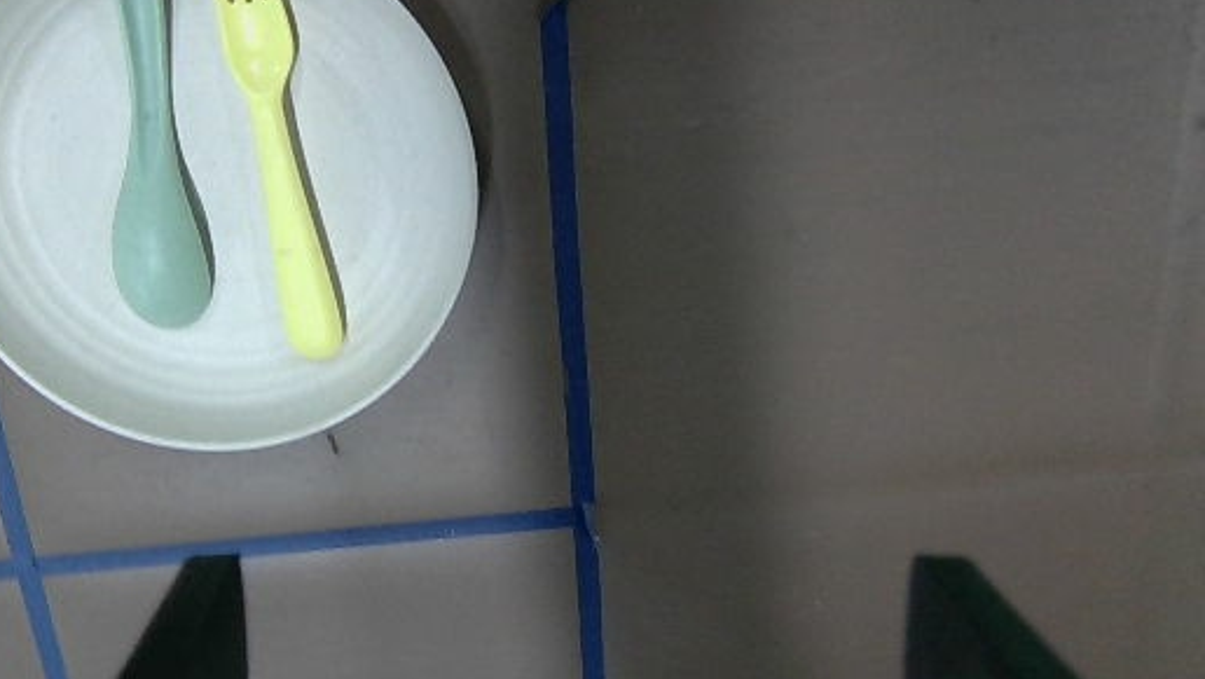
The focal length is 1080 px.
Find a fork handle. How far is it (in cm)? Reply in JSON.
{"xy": [303, 275], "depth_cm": 37.7}
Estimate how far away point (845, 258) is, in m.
0.396
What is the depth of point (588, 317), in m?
0.397
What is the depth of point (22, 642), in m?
0.426
